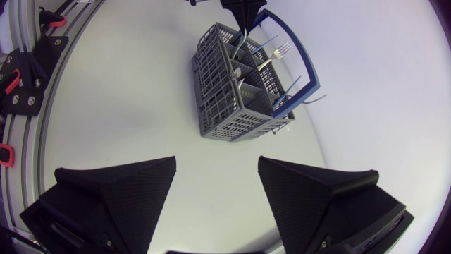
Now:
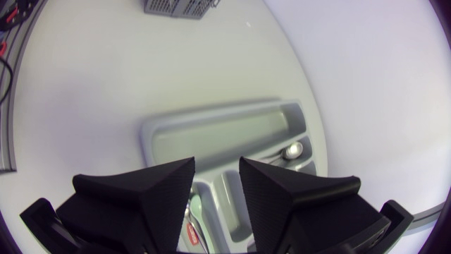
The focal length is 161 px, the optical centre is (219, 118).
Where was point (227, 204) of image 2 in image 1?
out of view
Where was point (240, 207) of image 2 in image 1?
out of view
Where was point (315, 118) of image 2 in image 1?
hidden
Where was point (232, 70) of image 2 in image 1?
hidden
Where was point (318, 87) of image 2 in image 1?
hidden
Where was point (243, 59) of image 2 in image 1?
hidden
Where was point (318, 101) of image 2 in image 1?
hidden
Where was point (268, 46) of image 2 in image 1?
[301, 151]
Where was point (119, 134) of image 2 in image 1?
out of view
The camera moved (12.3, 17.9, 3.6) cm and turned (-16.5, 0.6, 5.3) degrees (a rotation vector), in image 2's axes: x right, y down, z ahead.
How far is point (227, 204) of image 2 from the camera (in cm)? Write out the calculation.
In image 1: out of view, so can't triangulate
Estimated depth ≈ 23.6 cm
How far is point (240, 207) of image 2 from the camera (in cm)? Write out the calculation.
In image 1: out of view, so can't triangulate
Estimated depth ≈ 22.5 cm
